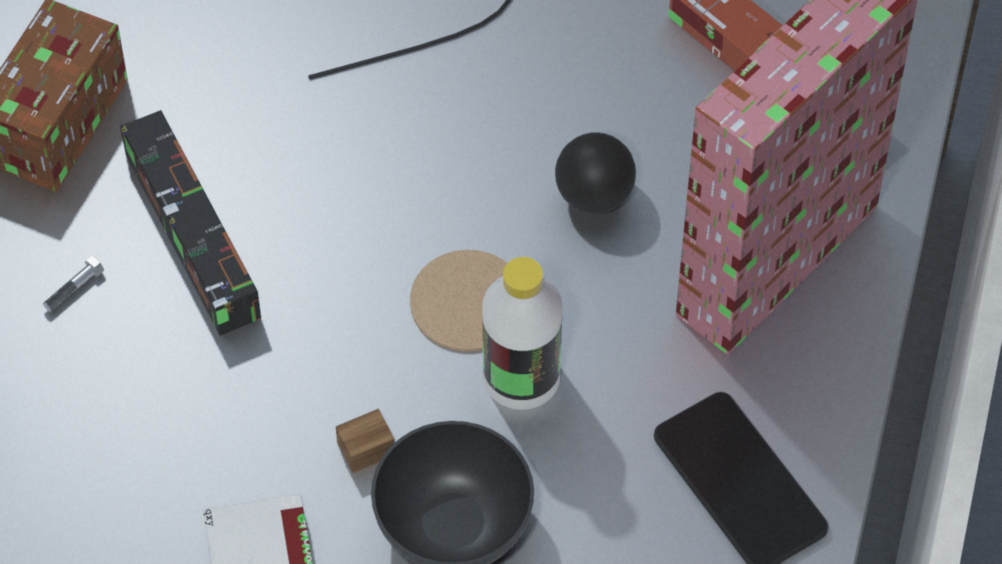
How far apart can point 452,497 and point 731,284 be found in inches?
10.76

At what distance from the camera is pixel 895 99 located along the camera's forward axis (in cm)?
239.8

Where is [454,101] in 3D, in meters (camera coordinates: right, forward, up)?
(-0.039, 2.590, 0.153)

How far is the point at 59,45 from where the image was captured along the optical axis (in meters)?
2.52

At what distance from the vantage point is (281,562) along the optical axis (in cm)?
233.3

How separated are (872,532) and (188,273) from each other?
1.11m

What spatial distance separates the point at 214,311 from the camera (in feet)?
8.01

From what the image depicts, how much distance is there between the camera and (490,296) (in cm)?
235.0

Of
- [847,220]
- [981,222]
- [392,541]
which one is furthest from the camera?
[981,222]

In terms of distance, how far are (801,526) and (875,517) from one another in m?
1.00

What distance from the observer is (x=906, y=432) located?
3.41 metres

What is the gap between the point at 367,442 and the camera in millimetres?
2387

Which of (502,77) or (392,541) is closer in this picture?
(392,541)

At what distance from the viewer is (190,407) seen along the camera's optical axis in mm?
2435

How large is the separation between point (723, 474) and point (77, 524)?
505mm

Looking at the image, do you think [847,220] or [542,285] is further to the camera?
[847,220]

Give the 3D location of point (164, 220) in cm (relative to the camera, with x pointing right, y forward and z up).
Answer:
(-27.4, 250.0, 5.0)

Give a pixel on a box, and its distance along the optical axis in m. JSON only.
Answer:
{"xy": [788, 160], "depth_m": 2.285}
